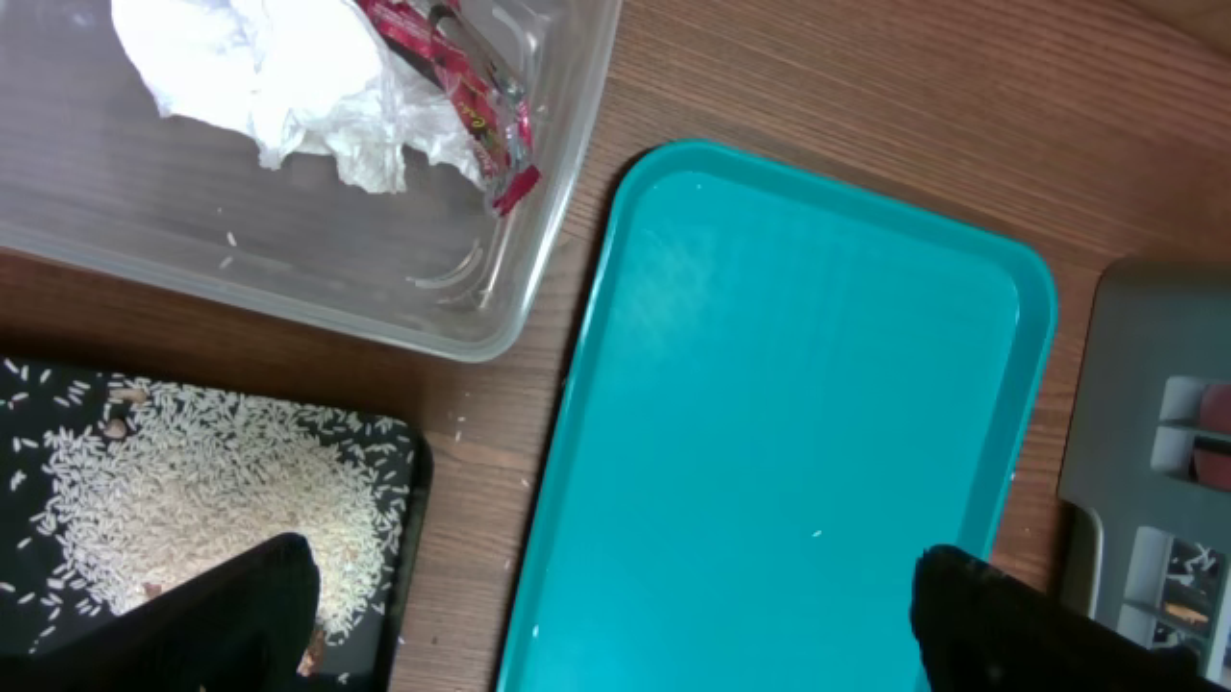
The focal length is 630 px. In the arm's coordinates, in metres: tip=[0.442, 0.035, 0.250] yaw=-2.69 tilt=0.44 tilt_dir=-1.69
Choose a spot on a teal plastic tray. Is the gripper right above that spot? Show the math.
Teal plastic tray: at (818, 327)
Where the gripper would land: (501, 366)
Error right in the image ≈ 0.191 m
Error up in the image ≈ 0.021 m
Image right, in the arm's axes = (cos(yaw), sin(yaw)) = (cos(-2.69), sin(-2.69)) = (-0.900, -0.436)
Image up, in the arm's axes = (-sin(yaw), cos(yaw)) = (0.436, -0.900)
Move = error right × image right + error up × image up = 0.191 × (-0.900, -0.436) + 0.021 × (0.436, -0.900) = (-0.163, -0.102) m
New position = tip + move = (0.442, 0.035) + (-0.163, -0.102) = (0.279, -0.067) m
Distance to move = √((-0.163)² + (-0.102)²) = 0.192 m
Lined up (within 0.02 m)? 0.192 ≥ 0.02, so no
